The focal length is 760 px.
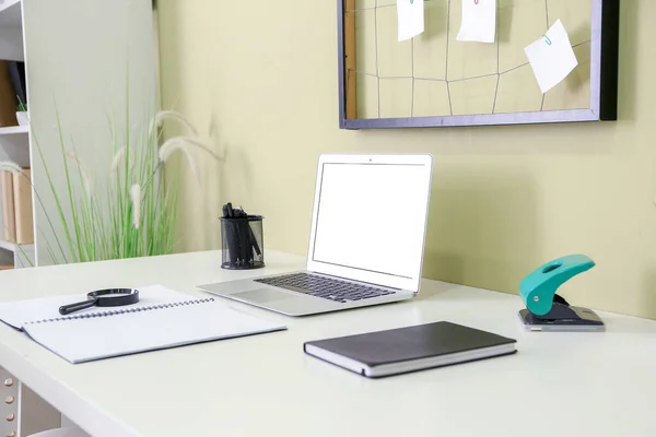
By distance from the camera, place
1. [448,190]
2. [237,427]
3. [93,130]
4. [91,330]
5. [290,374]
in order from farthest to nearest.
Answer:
[93,130] → [448,190] → [91,330] → [290,374] → [237,427]

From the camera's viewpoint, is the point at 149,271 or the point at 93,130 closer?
the point at 149,271

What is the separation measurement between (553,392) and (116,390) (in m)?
0.43

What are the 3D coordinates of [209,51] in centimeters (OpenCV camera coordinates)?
(-32, -45, 206)

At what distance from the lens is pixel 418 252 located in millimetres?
1200

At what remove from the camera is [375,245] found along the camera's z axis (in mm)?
1288

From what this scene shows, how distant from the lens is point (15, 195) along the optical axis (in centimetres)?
231

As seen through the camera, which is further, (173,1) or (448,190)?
(173,1)

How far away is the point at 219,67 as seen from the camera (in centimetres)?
202

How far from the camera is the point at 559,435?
63 cm

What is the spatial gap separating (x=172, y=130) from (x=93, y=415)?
160 cm

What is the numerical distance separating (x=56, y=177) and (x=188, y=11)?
1.94ft

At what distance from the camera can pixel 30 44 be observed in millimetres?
2029

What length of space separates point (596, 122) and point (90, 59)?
59.9 inches

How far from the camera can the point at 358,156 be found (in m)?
1.36

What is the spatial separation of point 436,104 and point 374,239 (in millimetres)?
275

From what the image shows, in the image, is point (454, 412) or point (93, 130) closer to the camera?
point (454, 412)

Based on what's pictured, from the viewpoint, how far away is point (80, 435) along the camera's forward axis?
1186mm

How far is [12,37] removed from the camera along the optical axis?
2469mm

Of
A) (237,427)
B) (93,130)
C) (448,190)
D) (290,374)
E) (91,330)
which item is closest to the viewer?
(237,427)

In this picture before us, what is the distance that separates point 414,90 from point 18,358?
2.72ft

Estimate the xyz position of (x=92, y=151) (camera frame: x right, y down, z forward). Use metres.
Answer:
(-0.67, -0.19, 2.16)

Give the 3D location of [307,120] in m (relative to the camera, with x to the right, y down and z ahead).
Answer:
(-0.05, -0.22, 1.71)
